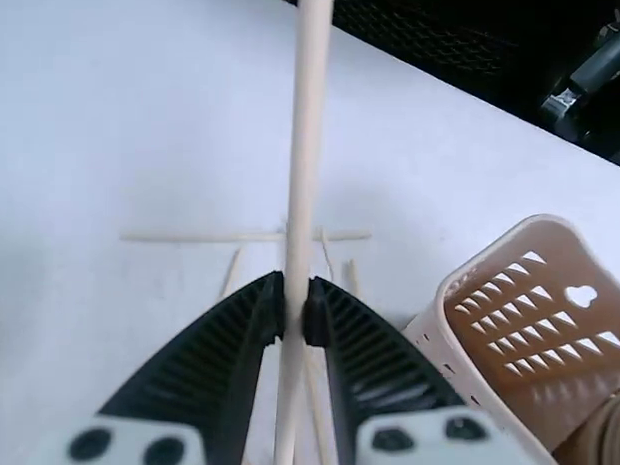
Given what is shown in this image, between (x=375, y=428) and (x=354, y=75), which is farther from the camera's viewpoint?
(x=354, y=75)

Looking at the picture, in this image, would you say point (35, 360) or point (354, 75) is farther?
point (354, 75)

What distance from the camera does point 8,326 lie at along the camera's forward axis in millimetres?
328

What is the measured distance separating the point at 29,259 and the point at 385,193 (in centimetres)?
28.6

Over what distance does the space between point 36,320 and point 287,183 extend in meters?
0.21

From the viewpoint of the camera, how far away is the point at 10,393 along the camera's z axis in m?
0.31

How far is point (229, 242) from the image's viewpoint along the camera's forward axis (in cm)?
36.2

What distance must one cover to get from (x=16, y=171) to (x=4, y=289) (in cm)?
10.5

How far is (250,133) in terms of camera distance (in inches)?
16.08

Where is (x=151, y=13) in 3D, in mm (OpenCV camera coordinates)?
(-162, -224, 468)

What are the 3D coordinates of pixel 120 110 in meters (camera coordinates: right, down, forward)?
(-0.171, -0.110, 0.414)

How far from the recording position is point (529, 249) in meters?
0.23

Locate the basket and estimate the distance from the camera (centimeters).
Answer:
(511, 293), 25.8 centimeters

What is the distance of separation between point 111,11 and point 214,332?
0.47 meters

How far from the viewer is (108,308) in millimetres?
336

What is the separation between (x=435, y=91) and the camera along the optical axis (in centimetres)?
43.9

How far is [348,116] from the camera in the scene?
42.2 cm

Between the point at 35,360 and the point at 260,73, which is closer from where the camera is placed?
the point at 35,360
